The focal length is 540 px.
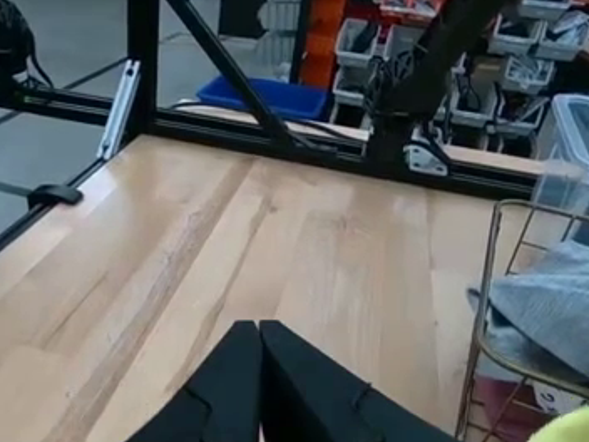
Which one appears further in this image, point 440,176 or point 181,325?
point 440,176

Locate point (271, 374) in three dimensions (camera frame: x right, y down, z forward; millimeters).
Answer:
(-4, 24, 85)

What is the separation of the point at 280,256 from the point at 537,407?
0.27 m

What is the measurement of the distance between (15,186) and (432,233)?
231.0 centimetres

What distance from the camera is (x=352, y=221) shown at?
668mm

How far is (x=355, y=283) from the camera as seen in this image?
549 millimetres

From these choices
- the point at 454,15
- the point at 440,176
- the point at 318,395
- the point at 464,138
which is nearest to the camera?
the point at 318,395

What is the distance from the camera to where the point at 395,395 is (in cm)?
42.3

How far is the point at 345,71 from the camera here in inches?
102.02

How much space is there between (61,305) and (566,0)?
85.59 inches

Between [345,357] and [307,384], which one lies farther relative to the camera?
[345,357]

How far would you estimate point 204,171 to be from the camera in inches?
29.03

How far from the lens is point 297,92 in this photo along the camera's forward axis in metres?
2.67

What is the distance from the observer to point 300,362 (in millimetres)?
84

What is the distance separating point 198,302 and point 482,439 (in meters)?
0.25

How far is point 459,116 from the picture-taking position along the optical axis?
2.40 meters

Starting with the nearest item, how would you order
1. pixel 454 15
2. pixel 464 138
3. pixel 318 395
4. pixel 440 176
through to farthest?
pixel 318 395
pixel 454 15
pixel 440 176
pixel 464 138

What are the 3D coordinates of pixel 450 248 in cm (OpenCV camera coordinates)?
(17.2, 3.2, 64.3)

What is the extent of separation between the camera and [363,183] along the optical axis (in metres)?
0.77

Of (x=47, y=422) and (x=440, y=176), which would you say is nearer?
(x=47, y=422)

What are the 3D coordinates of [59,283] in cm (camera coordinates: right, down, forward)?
(-21.7, 5.8, 47.1)

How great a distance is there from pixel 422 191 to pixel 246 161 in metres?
0.24

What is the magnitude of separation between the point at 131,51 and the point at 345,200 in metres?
0.38
